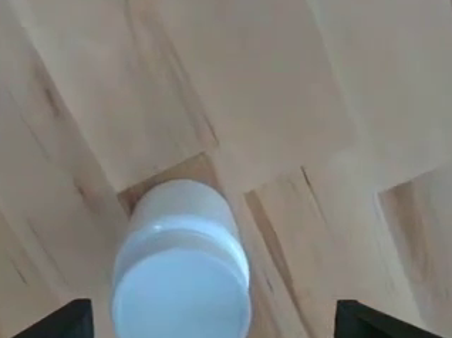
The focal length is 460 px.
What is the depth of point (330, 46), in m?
0.160
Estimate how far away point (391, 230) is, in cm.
18.1
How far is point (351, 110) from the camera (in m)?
0.167
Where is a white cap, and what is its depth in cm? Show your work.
Location: (181, 308)
Edges: (113, 301), (249, 301)
Size in the image = 249 − 113 = 136 px
Real size ≈ 3.4 cm
Depth = focal length × real size ÷ size in the image = 460 × 3.4 ÷ 136 = 11.5 cm
